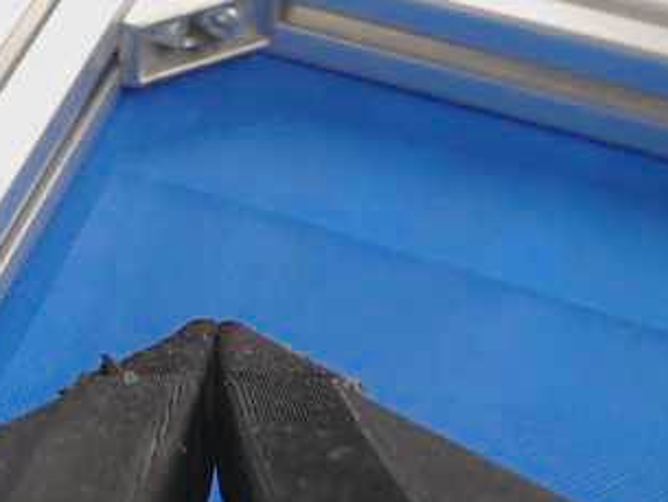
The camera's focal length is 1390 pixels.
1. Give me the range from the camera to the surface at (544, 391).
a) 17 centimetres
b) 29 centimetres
b
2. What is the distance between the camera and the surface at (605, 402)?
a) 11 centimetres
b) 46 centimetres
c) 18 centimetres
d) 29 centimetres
d
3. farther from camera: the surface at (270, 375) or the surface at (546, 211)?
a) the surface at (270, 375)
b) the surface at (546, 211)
b
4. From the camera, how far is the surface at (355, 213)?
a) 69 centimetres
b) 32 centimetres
b
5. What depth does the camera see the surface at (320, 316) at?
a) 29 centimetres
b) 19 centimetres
a
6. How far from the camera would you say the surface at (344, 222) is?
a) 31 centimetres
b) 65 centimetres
a
